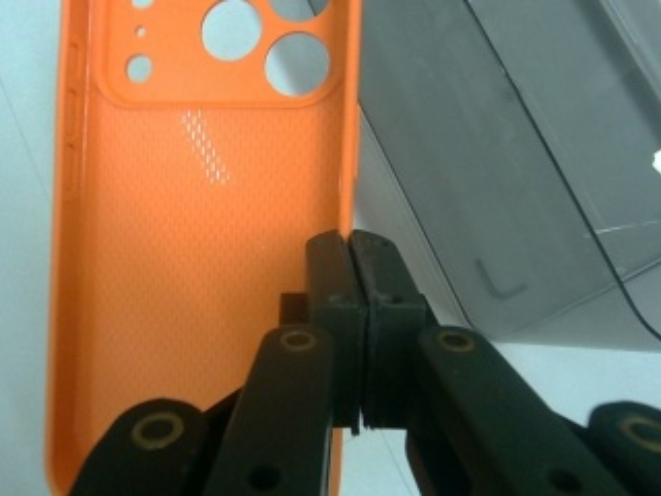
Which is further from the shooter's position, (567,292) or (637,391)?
(637,391)

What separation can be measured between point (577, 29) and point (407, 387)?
0.883ft

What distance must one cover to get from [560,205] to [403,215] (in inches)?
3.95

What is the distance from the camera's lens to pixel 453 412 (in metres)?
0.059

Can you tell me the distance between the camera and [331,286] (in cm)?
8.0

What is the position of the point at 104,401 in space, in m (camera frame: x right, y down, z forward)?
(-0.053, 0.036, 0.101)

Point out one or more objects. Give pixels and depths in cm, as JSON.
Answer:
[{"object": "orange plastic phone case", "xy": [199, 238], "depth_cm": 10.0}]

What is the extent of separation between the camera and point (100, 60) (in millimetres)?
100

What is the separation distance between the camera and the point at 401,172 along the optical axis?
0.226m

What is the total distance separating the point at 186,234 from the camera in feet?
0.329

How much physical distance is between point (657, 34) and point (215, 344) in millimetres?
313

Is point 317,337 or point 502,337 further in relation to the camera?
point 502,337

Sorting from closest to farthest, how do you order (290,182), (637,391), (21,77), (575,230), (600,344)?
1. (290,182)
2. (575,230)
3. (600,344)
4. (21,77)
5. (637,391)

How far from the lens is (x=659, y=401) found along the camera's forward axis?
0.751ft

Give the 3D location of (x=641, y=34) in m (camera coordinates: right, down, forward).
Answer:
(0.180, -0.124, 0.270)

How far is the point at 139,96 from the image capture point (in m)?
0.101

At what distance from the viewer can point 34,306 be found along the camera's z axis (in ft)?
0.607

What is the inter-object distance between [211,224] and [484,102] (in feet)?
0.303
